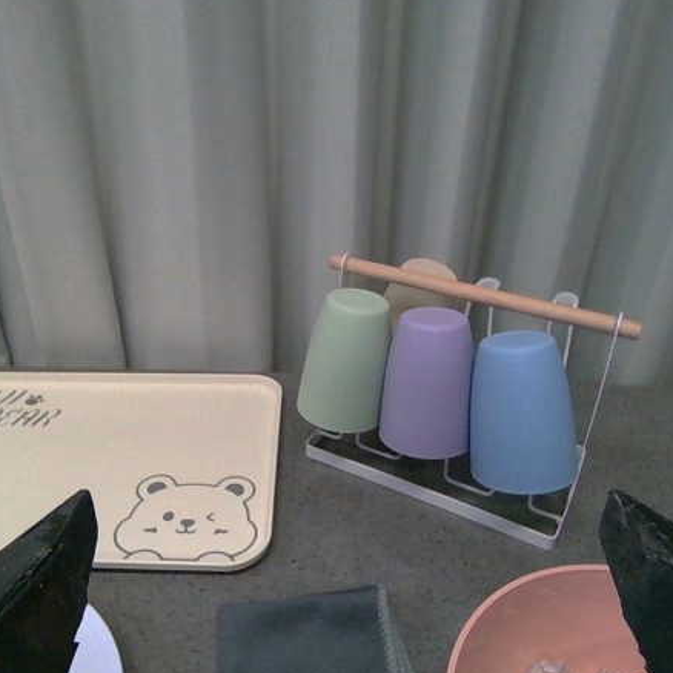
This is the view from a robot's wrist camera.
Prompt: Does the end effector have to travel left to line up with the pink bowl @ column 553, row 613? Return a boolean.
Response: false

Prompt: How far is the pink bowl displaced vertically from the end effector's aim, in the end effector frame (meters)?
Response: Move 0.22 m down.

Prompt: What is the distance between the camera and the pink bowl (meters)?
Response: Approximately 0.34 m.

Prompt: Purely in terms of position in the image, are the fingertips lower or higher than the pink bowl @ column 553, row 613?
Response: In the image, the fingertips appear higher than the pink bowl @ column 553, row 613.

